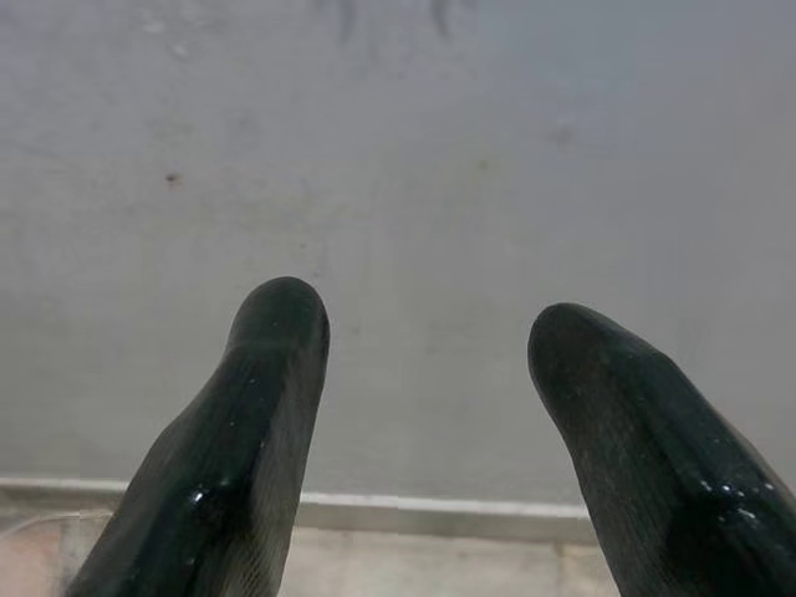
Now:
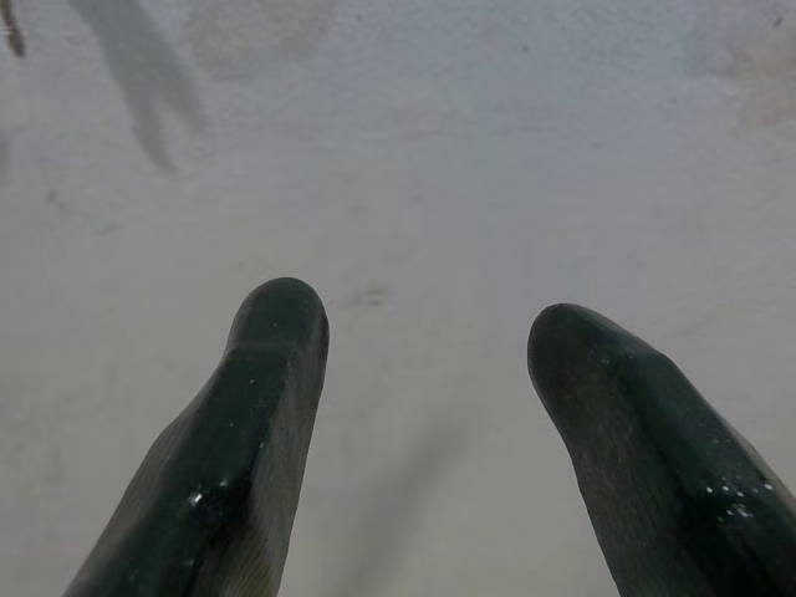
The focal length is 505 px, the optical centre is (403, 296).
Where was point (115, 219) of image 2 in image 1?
[414, 88]
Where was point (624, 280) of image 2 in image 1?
[777, 161]
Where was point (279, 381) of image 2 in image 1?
on the gripper
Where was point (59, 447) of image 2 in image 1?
[332, 264]
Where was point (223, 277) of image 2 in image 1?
[471, 136]
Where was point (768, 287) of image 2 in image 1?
out of view
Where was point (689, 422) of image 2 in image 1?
on the gripper
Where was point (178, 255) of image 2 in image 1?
[447, 117]
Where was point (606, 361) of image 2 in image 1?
on the gripper
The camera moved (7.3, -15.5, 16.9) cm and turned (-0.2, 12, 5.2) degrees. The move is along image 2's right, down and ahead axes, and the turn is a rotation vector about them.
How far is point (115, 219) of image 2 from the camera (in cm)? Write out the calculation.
Match in image 1: (414, 88)
Lens distortion: small
With the camera's turn undone = (414, 88) rotated by (0.2, -12, -5.2) degrees = (288, 86)
Parallax in x = 288 − 115 = 173 px
Pixels from centre = 288 − 403 = -115 px
Depth = (focal length × move right − pixels from centre × move ahead) ÷ parallax = (505 × 7.3 − (-115) × 16.9) ÷ 173 = (3686.5 − (-1943.5)) ÷ 173 = 5630 ÷ 173 = 32.5 cm
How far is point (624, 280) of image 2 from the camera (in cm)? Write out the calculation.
Match in image 1: (777, 161)
Lens distortion: small
With the camera's turn undone = (777, 161) rotated by (0.2, -12, -5.2) degrees = (622, 150)
Parallax in y = 150 − 280 = -130 px
Pixels from centre = 150 − 296 = -146 px
Depth = (focal length × move down − pixels from centre × move ahead) ÷ parallax = (505 × (-15.5) − (-146) × 16.9) ÷ (-130) = (-7827.5 − (-2467.4)) ÷ (-130) = -5360.1 ÷ (-130) = 41.2 cm
